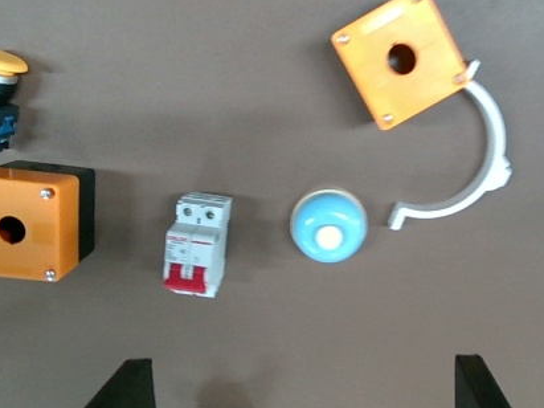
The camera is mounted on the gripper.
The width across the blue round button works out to 6 centimetres.
